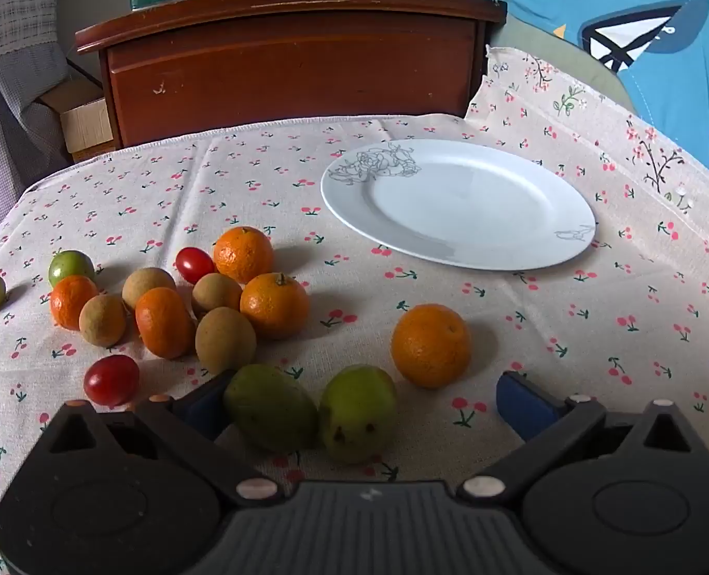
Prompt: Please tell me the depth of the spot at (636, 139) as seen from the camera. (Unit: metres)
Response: Somewhere near 0.222 metres.

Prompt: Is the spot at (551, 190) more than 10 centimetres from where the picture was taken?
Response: yes

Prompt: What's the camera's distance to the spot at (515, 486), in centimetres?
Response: Maybe 5.5 centimetres.

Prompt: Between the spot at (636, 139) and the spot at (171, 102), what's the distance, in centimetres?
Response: About 46.2 centimetres apart.

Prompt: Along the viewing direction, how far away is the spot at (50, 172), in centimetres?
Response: Its depth is about 46.1 centimetres.

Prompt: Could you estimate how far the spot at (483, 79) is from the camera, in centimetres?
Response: I'd estimate 40.0 centimetres.

